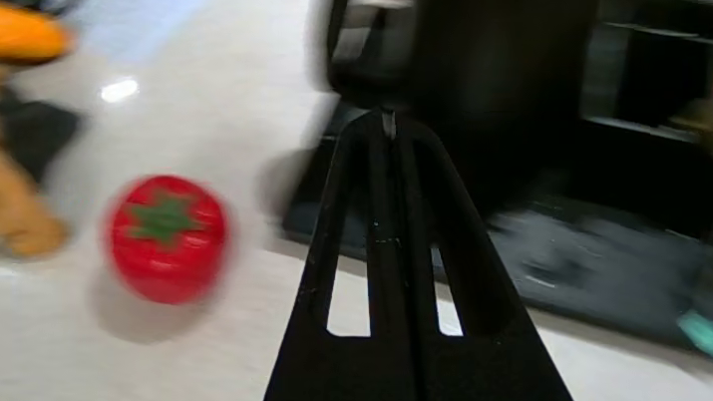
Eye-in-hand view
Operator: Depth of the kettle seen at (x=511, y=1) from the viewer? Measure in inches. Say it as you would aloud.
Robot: Thirteen inches
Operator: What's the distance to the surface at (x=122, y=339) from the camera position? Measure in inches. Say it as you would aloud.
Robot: Sixteen inches
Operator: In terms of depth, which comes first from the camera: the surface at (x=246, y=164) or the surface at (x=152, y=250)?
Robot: The surface at (x=152, y=250)
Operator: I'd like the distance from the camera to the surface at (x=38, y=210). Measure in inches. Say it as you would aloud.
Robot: Sixteen inches
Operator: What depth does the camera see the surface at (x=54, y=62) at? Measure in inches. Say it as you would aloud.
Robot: Twenty-one inches
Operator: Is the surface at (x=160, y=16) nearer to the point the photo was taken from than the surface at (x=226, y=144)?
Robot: No
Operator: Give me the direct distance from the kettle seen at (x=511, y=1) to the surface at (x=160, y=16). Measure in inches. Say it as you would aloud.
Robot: Fourteen inches
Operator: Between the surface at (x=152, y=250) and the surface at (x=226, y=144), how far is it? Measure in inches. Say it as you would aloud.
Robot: Six inches
